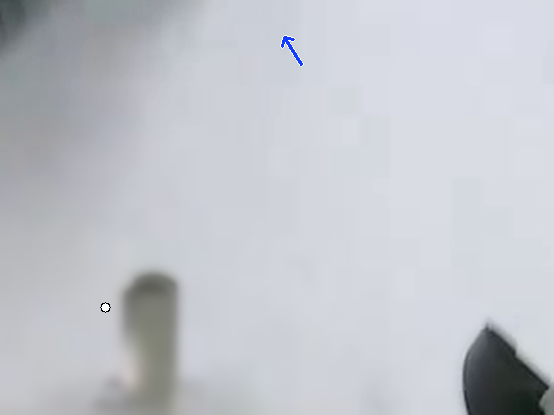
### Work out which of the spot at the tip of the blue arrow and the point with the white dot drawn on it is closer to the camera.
The point with the white dot drawn on it.

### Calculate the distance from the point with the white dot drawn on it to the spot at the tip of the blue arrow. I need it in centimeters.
18.4 centimetres.

